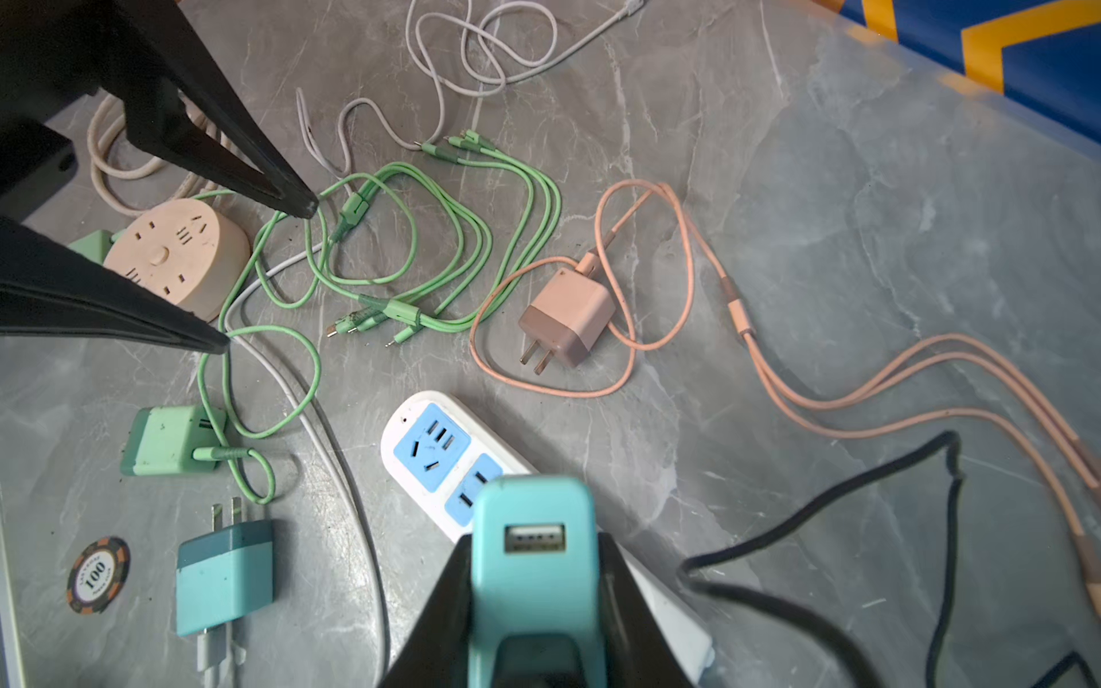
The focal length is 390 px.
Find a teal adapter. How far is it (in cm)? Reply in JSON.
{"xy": [533, 543], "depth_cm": 7.8}
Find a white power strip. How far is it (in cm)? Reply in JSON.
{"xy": [453, 450], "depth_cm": 21.4}
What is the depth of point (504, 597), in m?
0.074
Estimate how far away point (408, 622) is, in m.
0.216
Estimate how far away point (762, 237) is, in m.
0.259
